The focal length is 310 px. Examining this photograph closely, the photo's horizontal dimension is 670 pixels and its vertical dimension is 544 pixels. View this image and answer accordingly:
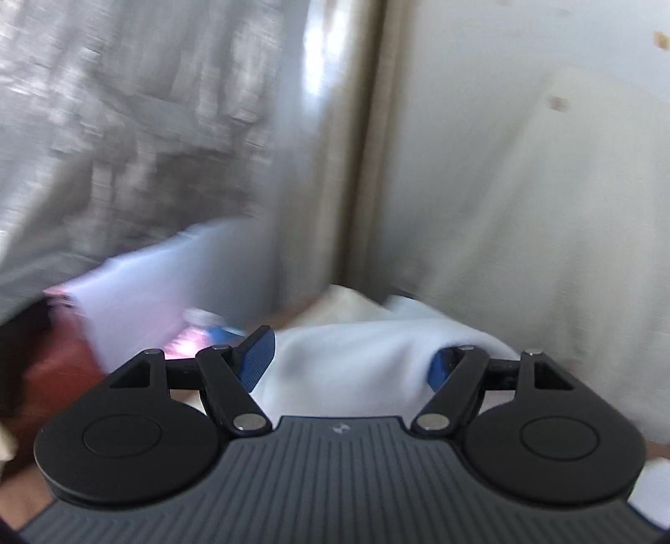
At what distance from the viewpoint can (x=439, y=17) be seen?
554 mm

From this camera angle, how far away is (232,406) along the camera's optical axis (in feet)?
0.224

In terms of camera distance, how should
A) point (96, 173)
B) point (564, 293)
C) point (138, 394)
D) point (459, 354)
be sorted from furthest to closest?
point (564, 293) → point (96, 173) → point (459, 354) → point (138, 394)

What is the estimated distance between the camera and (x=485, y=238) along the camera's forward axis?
0.622m

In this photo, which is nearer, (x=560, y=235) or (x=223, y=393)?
(x=223, y=393)

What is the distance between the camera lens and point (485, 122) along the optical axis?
1.967 ft

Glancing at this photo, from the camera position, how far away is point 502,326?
0.624 meters

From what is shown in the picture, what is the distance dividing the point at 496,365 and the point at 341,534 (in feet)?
0.251

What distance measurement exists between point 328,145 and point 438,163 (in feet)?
0.896

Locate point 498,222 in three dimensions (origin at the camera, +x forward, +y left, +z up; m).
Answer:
(0.597, -0.340, 0.108)

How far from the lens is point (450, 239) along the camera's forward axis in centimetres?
69.8

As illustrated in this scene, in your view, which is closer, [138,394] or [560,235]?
[138,394]

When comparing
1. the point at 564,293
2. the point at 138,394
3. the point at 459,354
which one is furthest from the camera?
the point at 564,293

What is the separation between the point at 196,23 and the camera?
389 mm

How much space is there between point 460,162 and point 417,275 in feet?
0.995

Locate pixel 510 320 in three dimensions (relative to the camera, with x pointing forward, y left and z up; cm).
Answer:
(60.9, -37.9, -10.5)

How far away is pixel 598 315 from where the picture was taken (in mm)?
468

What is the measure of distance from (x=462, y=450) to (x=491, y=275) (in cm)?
64.8

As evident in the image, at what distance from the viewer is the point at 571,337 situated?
0.516 meters

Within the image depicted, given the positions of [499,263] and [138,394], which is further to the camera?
[499,263]

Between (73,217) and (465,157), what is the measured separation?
80.5 centimetres

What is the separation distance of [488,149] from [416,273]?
1.177 ft

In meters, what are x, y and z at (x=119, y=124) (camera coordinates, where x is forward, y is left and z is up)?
(0.378, 0.364, 0.246)
